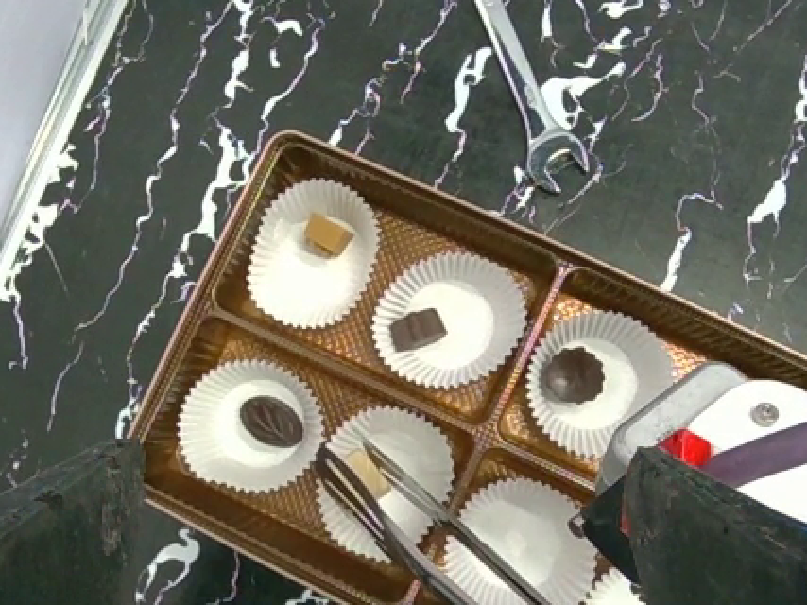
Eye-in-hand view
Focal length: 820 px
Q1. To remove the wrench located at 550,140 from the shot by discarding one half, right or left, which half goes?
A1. right

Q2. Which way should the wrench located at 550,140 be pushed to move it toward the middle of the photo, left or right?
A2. left

